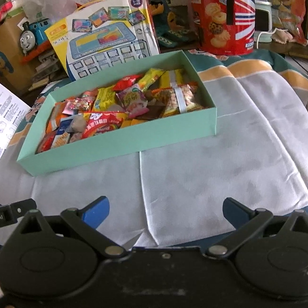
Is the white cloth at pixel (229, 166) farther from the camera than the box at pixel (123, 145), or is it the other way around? the box
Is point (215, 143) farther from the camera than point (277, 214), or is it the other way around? point (215, 143)
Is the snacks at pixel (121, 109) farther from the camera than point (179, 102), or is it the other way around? the snacks at pixel (121, 109)
